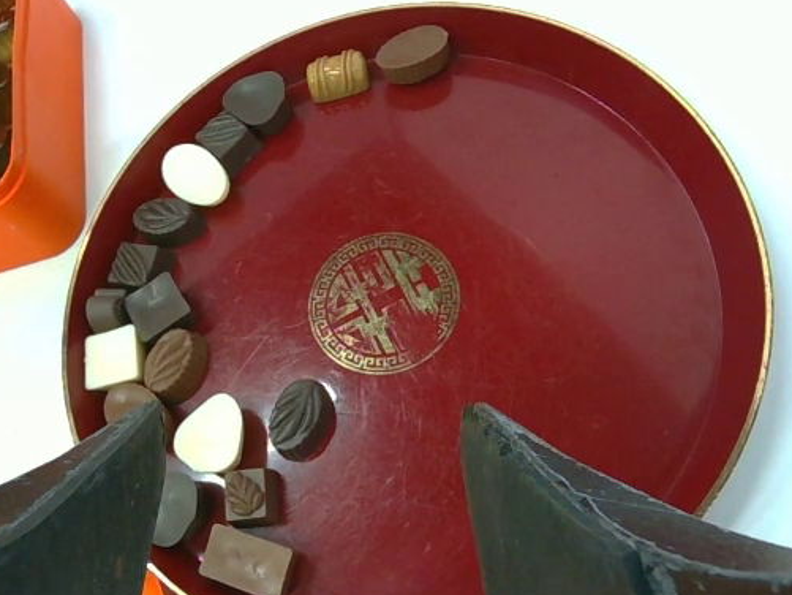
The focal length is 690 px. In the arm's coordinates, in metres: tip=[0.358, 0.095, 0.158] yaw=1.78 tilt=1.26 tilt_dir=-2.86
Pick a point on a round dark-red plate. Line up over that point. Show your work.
Round dark-red plate: at (481, 241)
Going straight down, the gripper lands at: (395, 501)
Gap right in the picture: about 0.044 m
Gap up in the picture: about 0.114 m
Picture right, in the arm's axes = (cos(yaw), sin(yaw)) = (cos(1.78), sin(1.78)) = (-0.208, 0.978)
Picture up, in the arm's axes = (-sin(yaw), cos(yaw)) = (-0.978, -0.208)
Move = gap right * picture right + gap up * picture up = 0.044 * (-0.208, 0.978) + 0.114 * (-0.978, -0.208) = (-0.121, 0.019) m
New position = tip + move = (0.358, 0.095) + (-0.121, 0.019) = (0.237, 0.114) m
Length of the move = sqrt((-0.121)^2 + 0.019^2) = 0.122 m
Lined up before moving (within 0.02 m)? 0.122 >= 0.02, so no
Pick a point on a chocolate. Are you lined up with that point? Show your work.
Chocolate: at (248, 562)
Going straight down, the gripper lands at: (395, 501)
Gap right in the picture: about -0.059 m
Gap up in the picture: about -0.023 m
Picture right, in the arm's axes = (cos(yaw), sin(yaw)) = (cos(1.78), sin(1.78)) = (-0.208, 0.978)
Picture up, in the arm's axes = (-sin(yaw), cos(yaw)) = (-0.978, -0.208)
Move = gap right * picture right + gap up * picture up = -0.059 * (-0.208, 0.978) + (-0.023) * (-0.978, -0.208) = (0.035, -0.053) m
New position = tip + move = (0.358, 0.095) + (0.035, -0.053) = (0.393, 0.042) m
Length of the move = sqrt(0.035^2 + (-0.053)^2) = 0.064 m
Lined up (within 0.02 m)? 0.064 >= 0.02, so no
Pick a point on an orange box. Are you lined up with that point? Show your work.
Orange box: at (11, 227)
Going straight down, the gripper lands at: (395, 501)
Gap right in the picture: about -0.186 m
Gap up in the picture: about 0.139 m
Picture right, in the arm's axes = (cos(yaw), sin(yaw)) = (cos(1.78), sin(1.78)) = (-0.208, 0.978)
Picture up, in the arm's axes = (-sin(yaw), cos(yaw)) = (-0.978, -0.208)
Move = gap right * picture right + gap up * picture up = -0.186 * (-0.208, 0.978) + 0.139 * (-0.978, -0.208) = (-0.097, -0.211) m
New position = tip + move = (0.358, 0.095) + (-0.097, -0.211) = (0.261, -0.116) m
Length of the move = sqrt((-0.097)^2 + (-0.211)^2) = 0.232 m
Lined up (within 0.02 m)? 0.232 >= 0.02, so no
